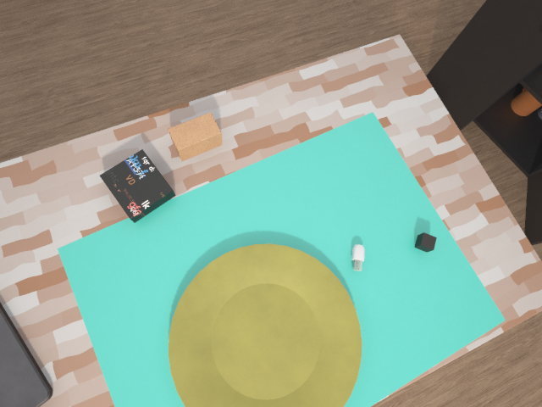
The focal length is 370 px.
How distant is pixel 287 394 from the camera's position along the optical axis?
0.485 m

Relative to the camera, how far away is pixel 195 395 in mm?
466

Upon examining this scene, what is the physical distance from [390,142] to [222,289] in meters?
0.365

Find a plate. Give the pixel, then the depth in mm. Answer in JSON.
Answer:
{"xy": [265, 333], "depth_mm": 505}

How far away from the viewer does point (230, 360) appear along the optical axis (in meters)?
0.490

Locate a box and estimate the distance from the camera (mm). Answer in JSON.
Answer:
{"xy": [196, 136], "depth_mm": 540}

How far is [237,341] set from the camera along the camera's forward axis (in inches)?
19.62

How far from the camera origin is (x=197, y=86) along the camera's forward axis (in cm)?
133.2

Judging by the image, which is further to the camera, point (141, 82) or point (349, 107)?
point (141, 82)

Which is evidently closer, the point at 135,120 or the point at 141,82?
the point at 135,120

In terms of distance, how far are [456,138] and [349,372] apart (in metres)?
0.424

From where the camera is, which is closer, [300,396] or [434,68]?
[300,396]

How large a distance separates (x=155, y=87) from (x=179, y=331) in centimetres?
105.4

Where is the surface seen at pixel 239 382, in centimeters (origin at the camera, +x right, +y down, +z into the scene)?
(-4.2, 23.6, 48.4)

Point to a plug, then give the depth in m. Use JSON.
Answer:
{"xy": [357, 257], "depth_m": 0.539}

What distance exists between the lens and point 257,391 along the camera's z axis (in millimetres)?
483

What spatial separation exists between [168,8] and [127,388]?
1.391 metres

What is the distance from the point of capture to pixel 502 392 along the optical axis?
112.0 centimetres

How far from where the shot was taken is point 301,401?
0.480 meters

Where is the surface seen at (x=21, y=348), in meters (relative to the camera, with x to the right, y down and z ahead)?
(-0.316, 0.184, 0.465)
